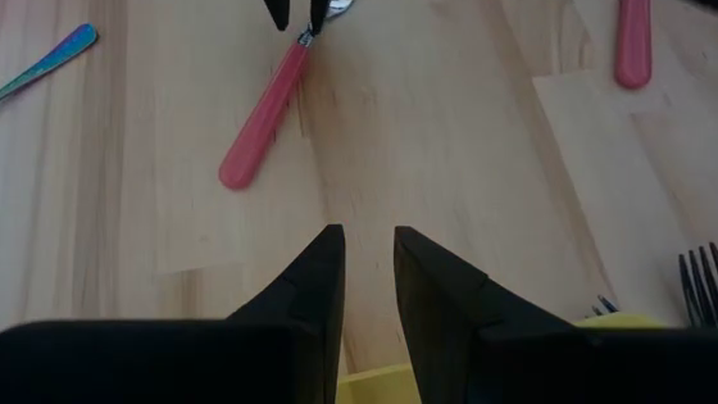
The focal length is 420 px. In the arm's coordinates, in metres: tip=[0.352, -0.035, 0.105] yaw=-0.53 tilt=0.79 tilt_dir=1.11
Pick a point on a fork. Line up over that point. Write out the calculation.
Fork: pixel (716, 312)
Where the gripper would land: (377, 307)
Error right in the image ≈ 0.163 m
Error up in the image ≈ -0.004 m
Image right, in the arm's axes = (cos(yaw), sin(yaw)) = (cos(-0.53), sin(-0.53)) = (0.863, -0.506)
Image up, in the arm's axes = (-sin(yaw), cos(yaw)) = (0.506, 0.863)
Move = error right × image right + error up × image up = 0.163 × (0.863, -0.506) + (-0.004) × (0.506, 0.863) = (0.139, -0.086) m
Target = tip + move = (0.352, -0.035) + (0.139, -0.086) = (0.491, -0.121) m
Length of the move = √(0.139² + (-0.086)²) = 0.163 m
Lined up before the move (within 0.02 m)? 0.163 ≥ 0.02, so no
